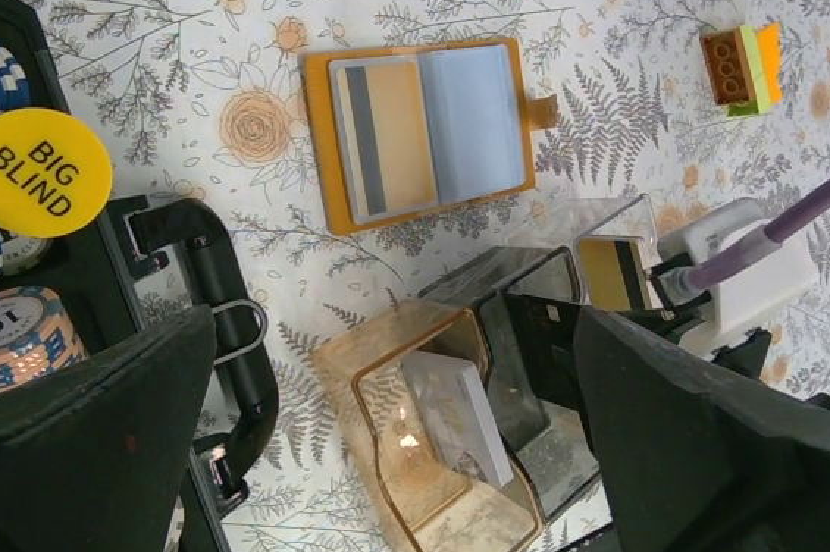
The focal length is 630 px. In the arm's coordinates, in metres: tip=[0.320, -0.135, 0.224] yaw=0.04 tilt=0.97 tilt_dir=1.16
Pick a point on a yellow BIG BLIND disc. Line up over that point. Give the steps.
Yellow BIG BLIND disc: pixel (38, 171)
Going straight down, the gripper lands at: (193, 269)
Offset right in the image ≈ -0.068 m
Offset up in the image ≈ 0.044 m
Image right, in the arm's axes = (cos(yaw), sin(yaw)) = (cos(0.04), sin(0.04)) = (0.999, 0.040)
Image up, in the arm's axes = (-sin(yaw), cos(yaw)) = (-0.040, 0.999)
Move = offset right × image right + offset up × image up = -0.068 × (0.999, 0.040) + 0.044 × (-0.040, 0.999) = (-0.070, 0.041) m
New position = tip + move = (0.320, -0.135) + (-0.070, 0.041) = (0.250, -0.094) m
Length of the move = √((-0.070)² + 0.041²) = 0.081 m
Lined up to begin with (within 0.02 m)? 0.081 ≥ 0.02, so no
